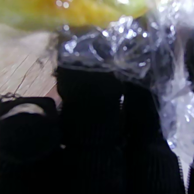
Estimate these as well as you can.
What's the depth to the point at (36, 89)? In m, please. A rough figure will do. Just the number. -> 0.41
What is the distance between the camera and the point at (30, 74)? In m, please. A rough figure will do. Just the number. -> 0.33
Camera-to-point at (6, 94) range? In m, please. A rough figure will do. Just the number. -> 0.31
